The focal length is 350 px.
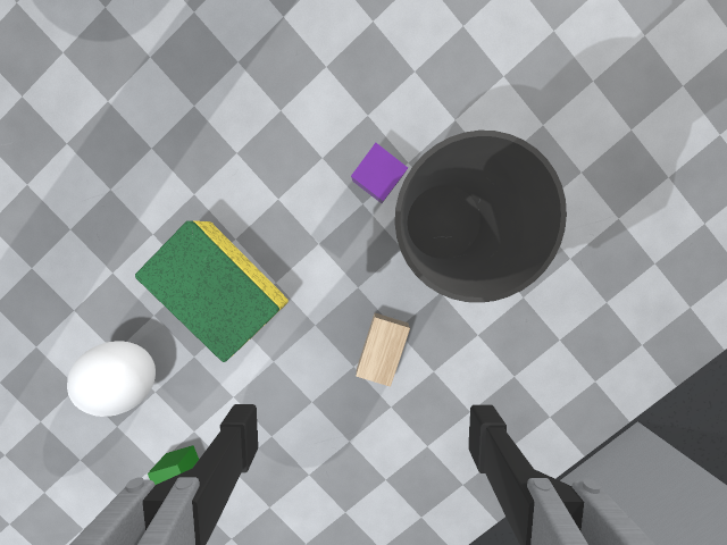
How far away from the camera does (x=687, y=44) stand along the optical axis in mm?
270

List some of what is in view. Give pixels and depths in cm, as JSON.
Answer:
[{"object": "cube", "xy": [378, 173], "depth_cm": 25.6}, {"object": "ball", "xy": [110, 378], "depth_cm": 25.6}, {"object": "sponge", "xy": [211, 287], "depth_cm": 26.1}, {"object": "block", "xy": [382, 349], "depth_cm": 28.6}, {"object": "cup", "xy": [481, 216], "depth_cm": 28.2}]

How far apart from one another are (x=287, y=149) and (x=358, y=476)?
28.8cm

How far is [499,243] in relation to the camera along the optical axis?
0.248 m

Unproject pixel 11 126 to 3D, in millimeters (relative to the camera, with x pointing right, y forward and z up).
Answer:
(-283, 286, 117)

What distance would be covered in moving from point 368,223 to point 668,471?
1.243m

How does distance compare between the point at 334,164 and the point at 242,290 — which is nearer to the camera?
the point at 242,290

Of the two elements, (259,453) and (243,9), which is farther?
(259,453)

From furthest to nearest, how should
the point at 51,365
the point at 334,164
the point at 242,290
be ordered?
the point at 51,365, the point at 334,164, the point at 242,290

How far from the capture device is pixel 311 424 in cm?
31.2

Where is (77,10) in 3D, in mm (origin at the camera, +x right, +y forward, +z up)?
(-221, 274, 202)

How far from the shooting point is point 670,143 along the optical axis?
27.9cm

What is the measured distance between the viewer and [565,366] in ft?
0.990

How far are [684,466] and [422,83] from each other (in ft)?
4.182

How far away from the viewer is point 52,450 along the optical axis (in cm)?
31.9

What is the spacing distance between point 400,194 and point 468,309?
0.146 metres

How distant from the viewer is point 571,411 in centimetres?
30.7

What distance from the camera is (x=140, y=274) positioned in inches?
10.27
